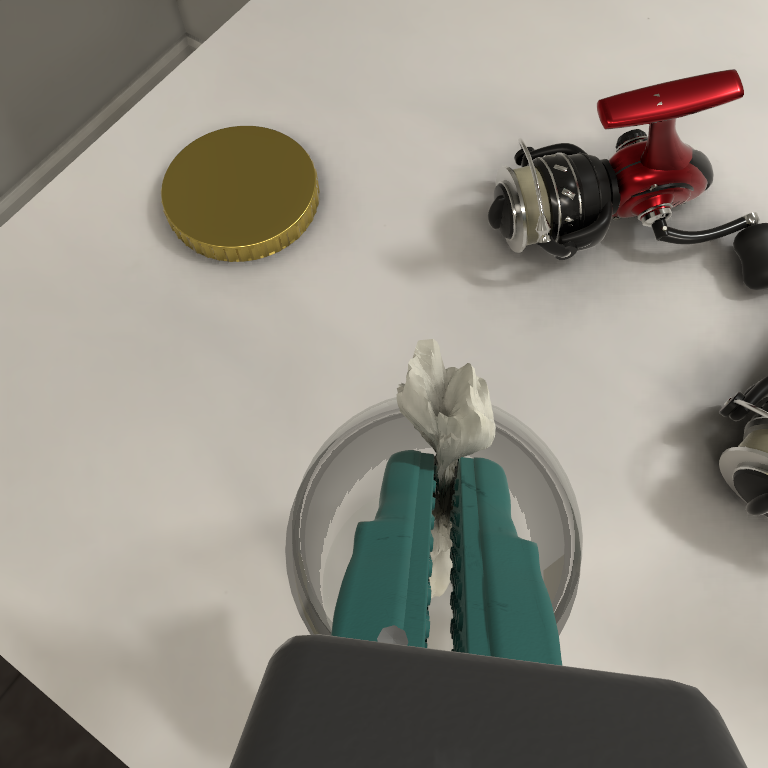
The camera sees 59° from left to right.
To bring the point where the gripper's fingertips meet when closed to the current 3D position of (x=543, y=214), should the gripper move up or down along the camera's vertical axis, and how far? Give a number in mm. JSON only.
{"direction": "up", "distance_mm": 104}

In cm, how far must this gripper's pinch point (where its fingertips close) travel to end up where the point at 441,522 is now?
0.9

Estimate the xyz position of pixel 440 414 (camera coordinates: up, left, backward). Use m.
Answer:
(-0.007, -0.012, -0.147)

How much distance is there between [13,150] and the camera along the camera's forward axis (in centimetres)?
117.6

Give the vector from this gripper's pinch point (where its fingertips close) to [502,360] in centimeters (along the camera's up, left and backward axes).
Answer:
(3.7, -4.4, -16.6)

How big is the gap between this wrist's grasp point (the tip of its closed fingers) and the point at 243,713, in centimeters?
16.5

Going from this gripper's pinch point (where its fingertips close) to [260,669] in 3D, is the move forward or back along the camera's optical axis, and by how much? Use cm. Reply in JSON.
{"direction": "forward", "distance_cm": 10.9}

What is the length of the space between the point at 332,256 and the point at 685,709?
0.331 meters

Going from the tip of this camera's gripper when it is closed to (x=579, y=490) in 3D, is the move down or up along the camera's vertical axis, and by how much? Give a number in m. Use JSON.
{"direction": "down", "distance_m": 0.023}

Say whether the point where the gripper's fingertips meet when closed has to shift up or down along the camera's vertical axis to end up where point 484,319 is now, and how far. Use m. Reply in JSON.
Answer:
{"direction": "up", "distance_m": 0.058}

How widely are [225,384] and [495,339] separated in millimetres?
136

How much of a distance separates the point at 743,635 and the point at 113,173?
0.392m

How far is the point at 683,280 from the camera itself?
34.9 centimetres

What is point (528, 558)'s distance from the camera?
0.120 metres

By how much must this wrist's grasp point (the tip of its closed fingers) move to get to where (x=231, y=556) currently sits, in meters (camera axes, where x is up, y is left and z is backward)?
(-0.051, 0.082, -0.128)

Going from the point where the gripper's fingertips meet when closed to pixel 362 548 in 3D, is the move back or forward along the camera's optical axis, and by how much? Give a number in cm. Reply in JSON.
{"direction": "back", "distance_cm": 4.7}

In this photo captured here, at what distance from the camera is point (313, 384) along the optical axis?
0.328m

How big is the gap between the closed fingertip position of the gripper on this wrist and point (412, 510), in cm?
3.4

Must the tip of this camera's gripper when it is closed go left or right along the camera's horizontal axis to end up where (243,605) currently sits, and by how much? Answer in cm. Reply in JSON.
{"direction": "left", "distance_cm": 7.5}

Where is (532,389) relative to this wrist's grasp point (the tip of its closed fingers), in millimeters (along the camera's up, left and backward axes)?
(22, -57, -159)
